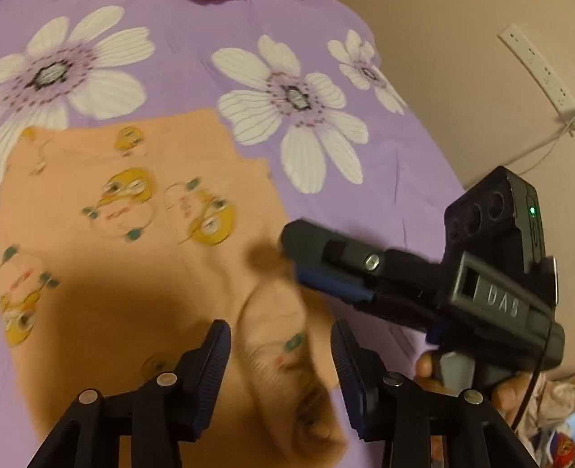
Of the point at (149, 50) and the point at (328, 41), the camera is farther from the point at (328, 41).
The direct distance between the point at (497, 258) and the point at (289, 125) works out to 23cm.
The estimated distance from the point at (149, 50) to the point at (328, 41) is 37cm.
The depth at the point at (289, 125) is 28cm.
